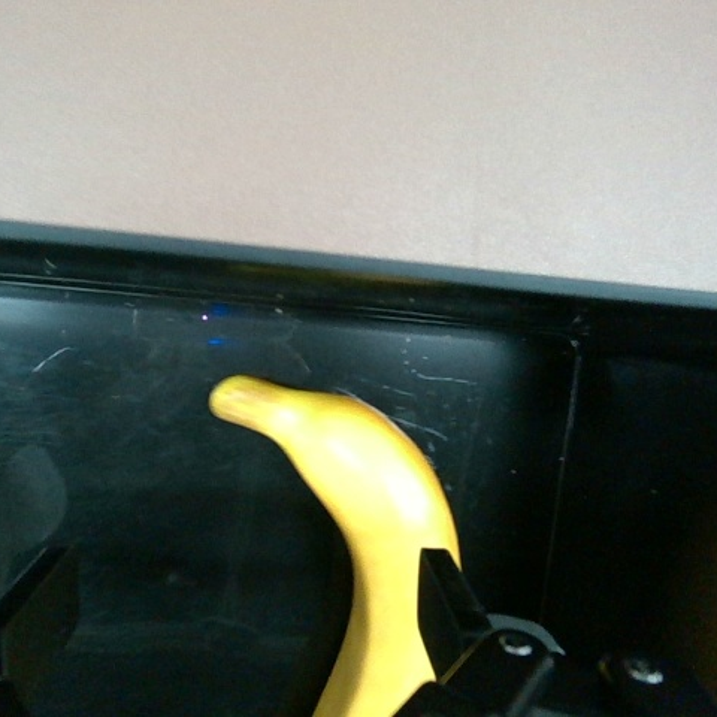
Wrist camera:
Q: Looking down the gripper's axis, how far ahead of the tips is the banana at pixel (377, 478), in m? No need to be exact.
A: 0.03
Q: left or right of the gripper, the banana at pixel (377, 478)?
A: right
